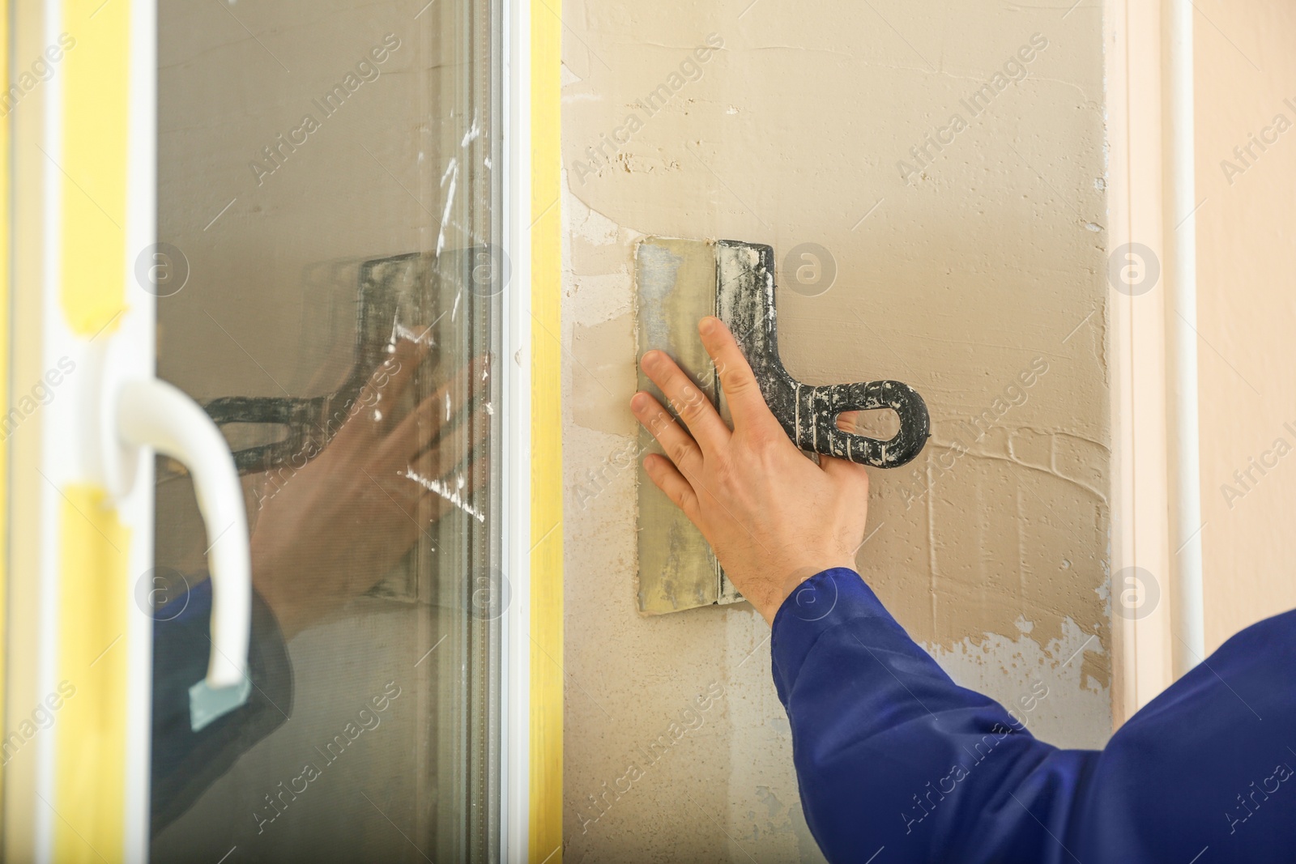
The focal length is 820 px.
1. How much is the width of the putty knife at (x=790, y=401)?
8.0 in
